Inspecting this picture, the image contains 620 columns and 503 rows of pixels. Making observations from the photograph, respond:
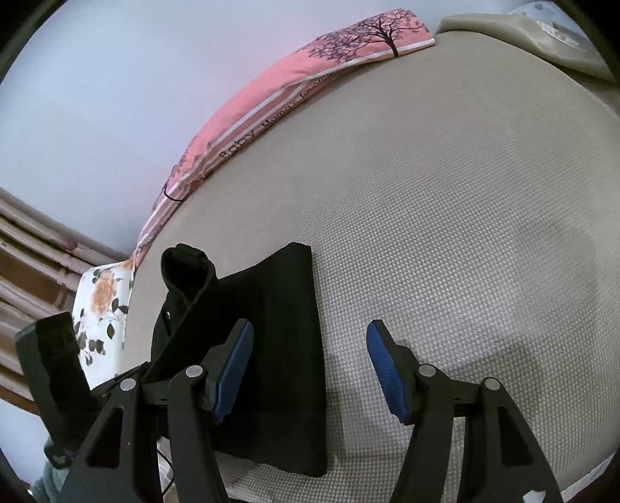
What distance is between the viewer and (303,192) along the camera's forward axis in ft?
0.867

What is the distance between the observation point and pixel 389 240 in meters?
0.179

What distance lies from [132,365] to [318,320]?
600mm

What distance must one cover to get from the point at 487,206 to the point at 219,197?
0.406 m

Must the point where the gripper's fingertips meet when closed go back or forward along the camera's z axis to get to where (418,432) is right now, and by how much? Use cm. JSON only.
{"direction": "back", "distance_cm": 8.2}

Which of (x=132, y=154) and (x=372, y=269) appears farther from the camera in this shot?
(x=132, y=154)

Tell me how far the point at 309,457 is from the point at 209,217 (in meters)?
0.393

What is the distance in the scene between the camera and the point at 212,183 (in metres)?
0.459

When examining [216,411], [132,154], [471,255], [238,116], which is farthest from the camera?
[132,154]

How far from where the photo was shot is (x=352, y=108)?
274 mm

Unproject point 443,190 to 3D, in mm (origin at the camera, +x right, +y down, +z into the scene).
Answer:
(107, -57, 162)

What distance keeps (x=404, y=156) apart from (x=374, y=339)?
17.5 cm

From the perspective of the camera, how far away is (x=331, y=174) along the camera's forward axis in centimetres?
24.7

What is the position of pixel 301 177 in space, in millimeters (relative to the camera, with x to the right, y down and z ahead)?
(-9, -103, 278)

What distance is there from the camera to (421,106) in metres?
0.204

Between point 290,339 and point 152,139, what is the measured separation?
70.9cm

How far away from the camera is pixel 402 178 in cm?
19.0

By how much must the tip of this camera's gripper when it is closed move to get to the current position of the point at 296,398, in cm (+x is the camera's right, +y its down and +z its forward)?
(-1.0, 6.6, 2.8)

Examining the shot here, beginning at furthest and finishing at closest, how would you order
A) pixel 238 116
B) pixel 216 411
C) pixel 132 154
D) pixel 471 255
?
pixel 132 154 > pixel 238 116 > pixel 471 255 > pixel 216 411

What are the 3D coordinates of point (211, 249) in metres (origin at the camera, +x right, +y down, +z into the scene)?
(-0.150, -0.019, 0.349)

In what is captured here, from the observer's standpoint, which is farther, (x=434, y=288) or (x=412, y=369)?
(x=434, y=288)

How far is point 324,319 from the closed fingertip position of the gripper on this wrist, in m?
0.062

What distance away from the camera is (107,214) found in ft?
2.455

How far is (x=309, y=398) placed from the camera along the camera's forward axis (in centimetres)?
15.4

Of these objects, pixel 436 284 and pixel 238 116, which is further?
pixel 238 116

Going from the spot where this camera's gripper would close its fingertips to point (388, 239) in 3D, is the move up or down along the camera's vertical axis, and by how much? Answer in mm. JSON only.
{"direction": "up", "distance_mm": 54}

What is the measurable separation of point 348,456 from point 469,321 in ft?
0.415
